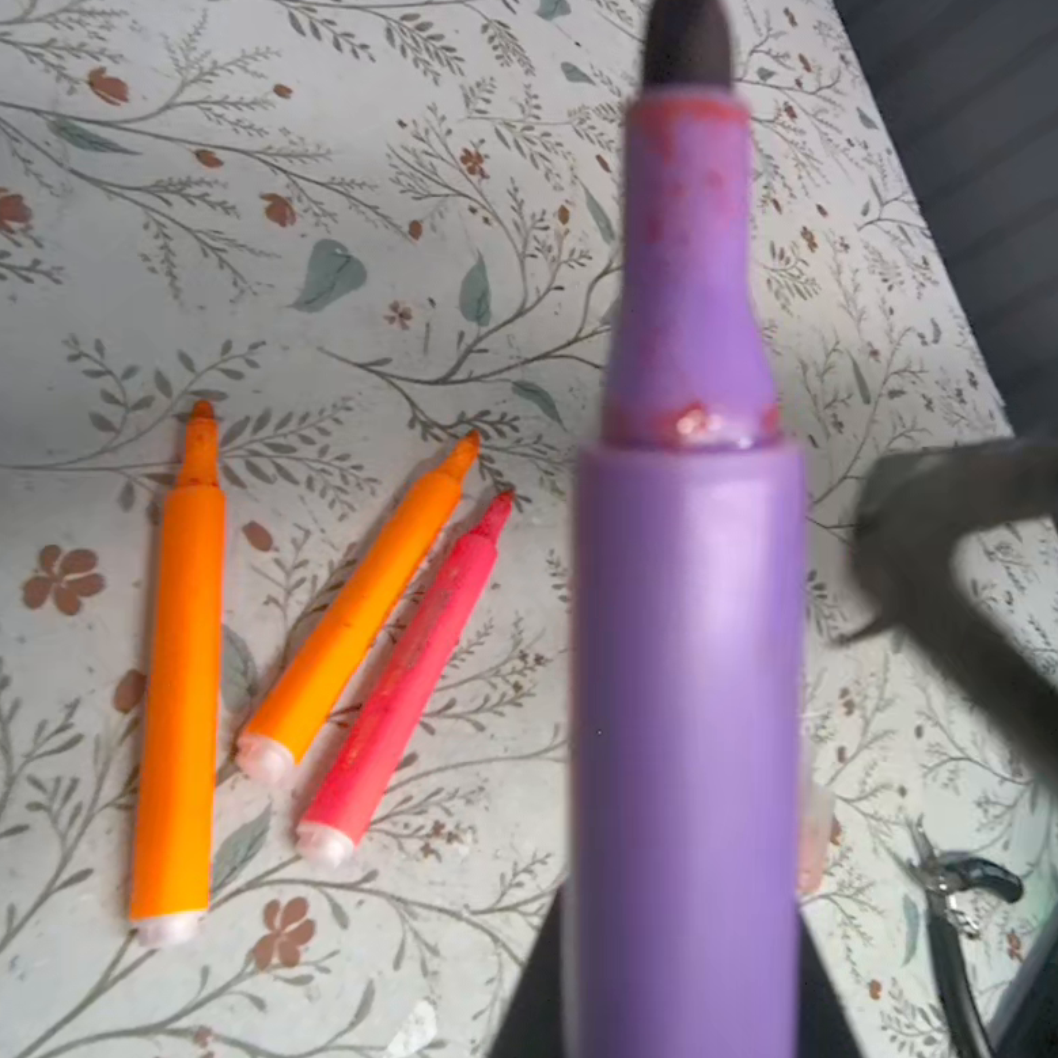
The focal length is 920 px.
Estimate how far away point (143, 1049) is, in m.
0.073
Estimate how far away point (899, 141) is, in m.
0.826
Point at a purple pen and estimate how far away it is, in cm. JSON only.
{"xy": [696, 480], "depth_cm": 5.4}
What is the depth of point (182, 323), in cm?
26.2
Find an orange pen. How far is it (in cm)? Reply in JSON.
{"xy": [179, 746], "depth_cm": 21.1}
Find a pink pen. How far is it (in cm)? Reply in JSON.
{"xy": [333, 825], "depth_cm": 22.8}
